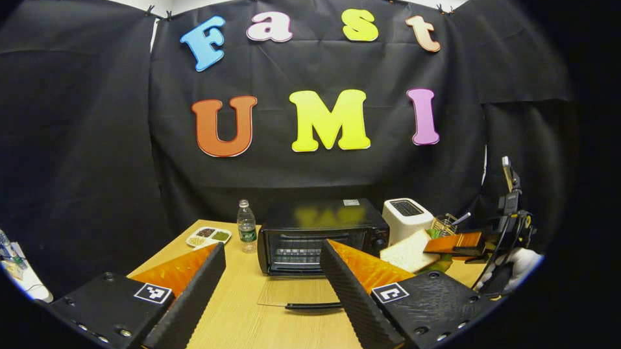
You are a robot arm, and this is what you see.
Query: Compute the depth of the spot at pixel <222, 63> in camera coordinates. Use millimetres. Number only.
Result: 722
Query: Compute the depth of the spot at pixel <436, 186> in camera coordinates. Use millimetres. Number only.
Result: 895
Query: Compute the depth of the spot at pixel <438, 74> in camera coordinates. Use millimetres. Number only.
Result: 756
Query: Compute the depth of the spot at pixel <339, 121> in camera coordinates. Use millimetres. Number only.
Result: 837
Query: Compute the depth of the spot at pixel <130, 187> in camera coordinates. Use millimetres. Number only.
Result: 629
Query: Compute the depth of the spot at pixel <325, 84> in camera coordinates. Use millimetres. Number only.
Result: 793
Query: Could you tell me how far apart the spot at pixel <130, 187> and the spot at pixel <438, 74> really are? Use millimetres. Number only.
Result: 1546
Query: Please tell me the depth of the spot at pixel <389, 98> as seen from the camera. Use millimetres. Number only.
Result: 821
